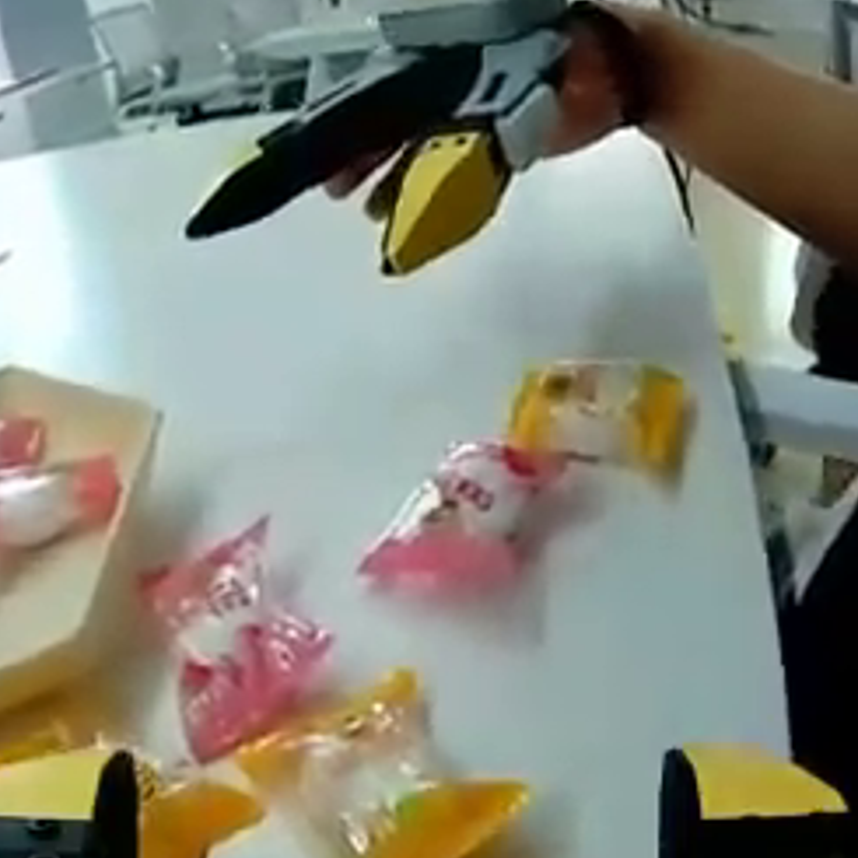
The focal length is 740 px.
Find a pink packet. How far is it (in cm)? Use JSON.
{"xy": [457, 534], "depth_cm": 21.5}
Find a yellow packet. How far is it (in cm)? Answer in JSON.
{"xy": [355, 772], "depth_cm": 15.2}
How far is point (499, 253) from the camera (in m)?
0.429
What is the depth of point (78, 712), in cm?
19.1
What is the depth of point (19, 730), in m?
0.187
